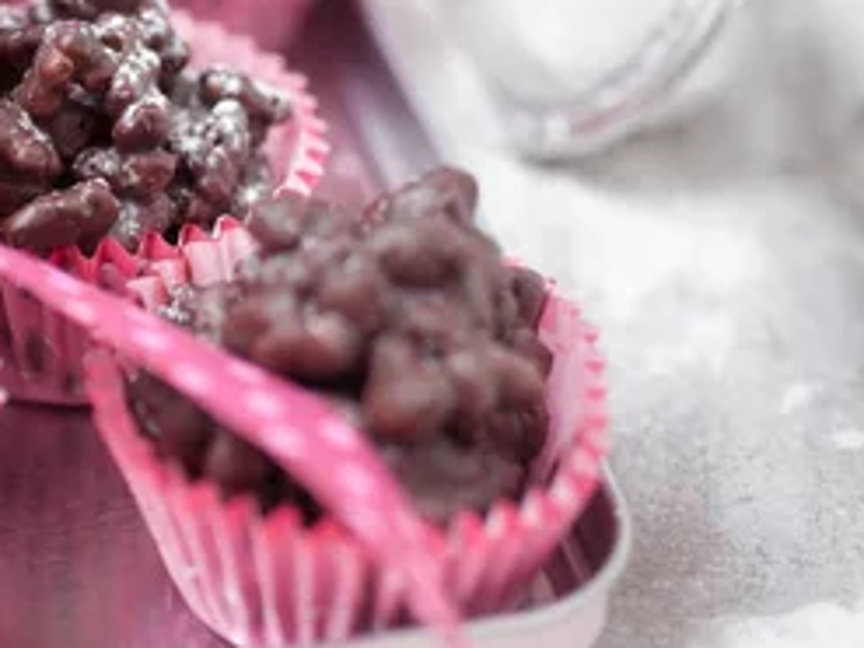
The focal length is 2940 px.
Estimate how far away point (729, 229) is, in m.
0.527
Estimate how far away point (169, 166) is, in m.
0.442
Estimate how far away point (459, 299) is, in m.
0.404
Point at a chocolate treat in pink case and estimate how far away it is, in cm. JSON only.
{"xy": [400, 390], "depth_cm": 38.9}
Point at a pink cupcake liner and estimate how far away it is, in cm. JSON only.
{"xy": [323, 558], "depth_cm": 39.4}
